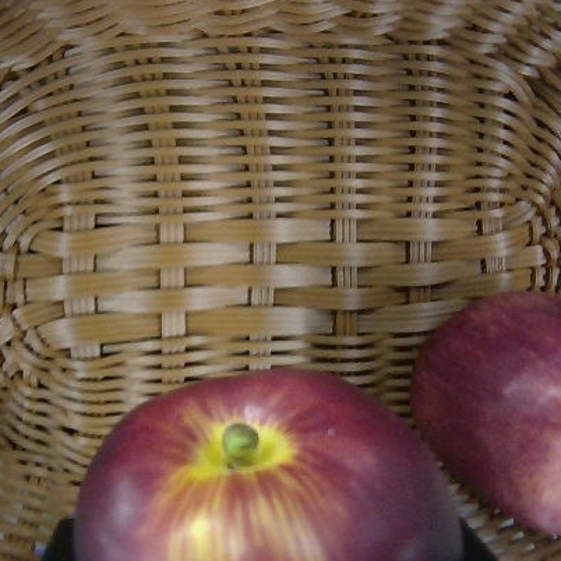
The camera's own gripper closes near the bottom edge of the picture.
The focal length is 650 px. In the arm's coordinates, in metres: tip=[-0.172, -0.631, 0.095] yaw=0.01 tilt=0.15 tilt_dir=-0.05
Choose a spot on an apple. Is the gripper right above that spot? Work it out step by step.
Apple: pixel (260, 504)
Where the gripper would land: (205, 426)
Gap right in the image: about -0.008 m, ignoring height (the point only appears right of the landing spot because of the viewpoint)
Gap up in the image: about 0.027 m, ignoring height (the point only appears below the landing spot because of the viewpoint)
Image right, in the arm's axes = (cos(yaw), sin(yaw)) = (cos(0.01), sin(0.01)) = (1.000, 0.010)
Image up, in the arm's axes = (-sin(yaw), cos(yaw)) = (-0.010, 1.000)
Move = gap right * image right + gap up * image up = -0.008 * (1.000, 0.010) + 0.027 * (-0.010, 1.000) = (-0.008, 0.027) m
Target = tip + move = (-0.172, -0.631) + (-0.008, 0.027) = (-0.180, -0.604) m
Length of the move = sqrt((-0.008)^2 + 0.027^2) = 0.028 m
Lined up (within 0.02 m)? 0.028 >= 0.02, so no
